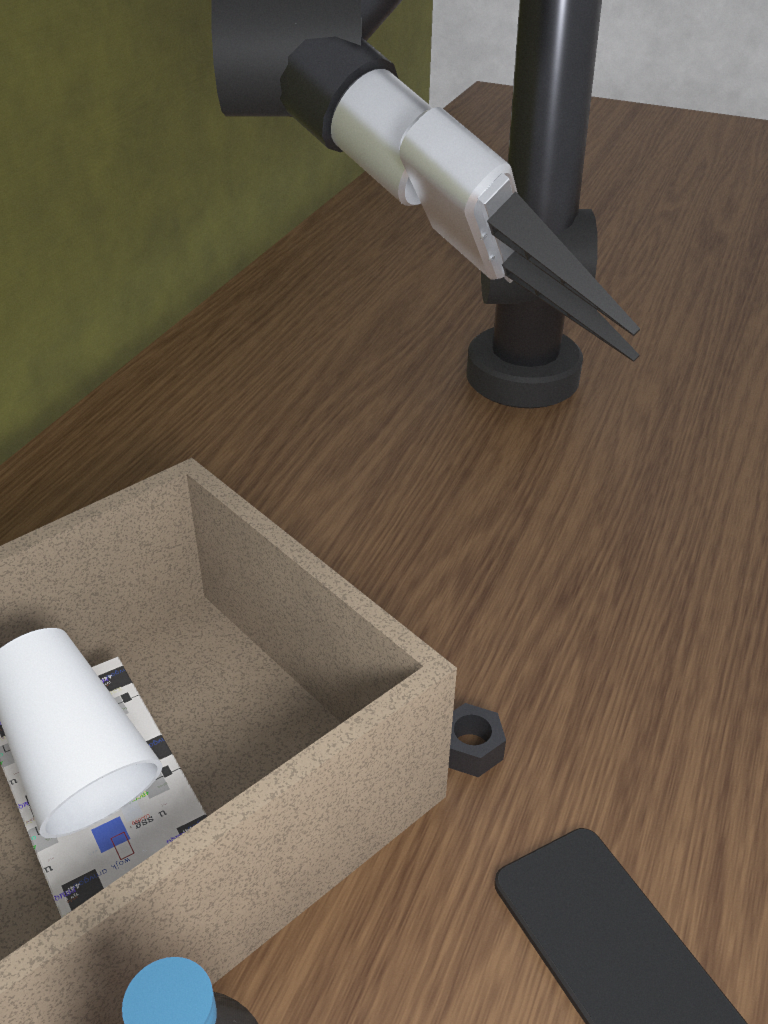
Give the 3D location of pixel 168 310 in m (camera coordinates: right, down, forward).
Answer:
(-0.271, -0.254, 1.236)

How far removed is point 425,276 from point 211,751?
71.6 cm

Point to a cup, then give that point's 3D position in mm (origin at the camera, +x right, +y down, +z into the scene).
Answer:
(68, 735), at (-163, 116, 508)

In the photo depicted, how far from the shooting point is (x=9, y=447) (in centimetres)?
102.8

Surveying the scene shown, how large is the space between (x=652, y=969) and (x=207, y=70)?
107.4 centimetres

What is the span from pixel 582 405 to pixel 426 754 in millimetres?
497

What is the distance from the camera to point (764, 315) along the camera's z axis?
1.113 m

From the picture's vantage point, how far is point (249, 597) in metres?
0.682

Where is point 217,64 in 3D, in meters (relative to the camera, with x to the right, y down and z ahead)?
(-0.106, -0.286, 0.627)

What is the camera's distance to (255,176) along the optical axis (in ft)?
4.423

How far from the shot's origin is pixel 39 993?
0.419 m

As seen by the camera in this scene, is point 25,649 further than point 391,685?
No

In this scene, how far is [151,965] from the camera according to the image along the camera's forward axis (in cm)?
33.9

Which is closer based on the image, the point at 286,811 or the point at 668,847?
the point at 286,811

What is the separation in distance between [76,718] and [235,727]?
0.154 meters

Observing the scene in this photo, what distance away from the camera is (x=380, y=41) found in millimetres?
1605

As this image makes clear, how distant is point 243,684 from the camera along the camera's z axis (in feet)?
2.232

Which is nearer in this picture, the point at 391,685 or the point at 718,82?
the point at 391,685
